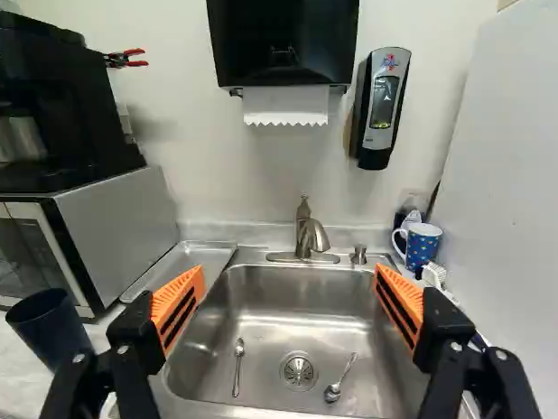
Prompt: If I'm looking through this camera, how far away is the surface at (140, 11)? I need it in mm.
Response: Around 640 millimetres.

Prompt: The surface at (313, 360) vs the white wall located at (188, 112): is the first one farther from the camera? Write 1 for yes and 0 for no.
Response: 0

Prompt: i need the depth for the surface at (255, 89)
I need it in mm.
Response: Around 512 millimetres.

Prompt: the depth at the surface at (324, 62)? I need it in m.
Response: Around 0.452 metres.

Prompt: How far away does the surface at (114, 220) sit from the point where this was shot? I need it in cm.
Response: Around 56.4 centimetres.

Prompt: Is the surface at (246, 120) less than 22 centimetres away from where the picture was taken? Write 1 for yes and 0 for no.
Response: 0

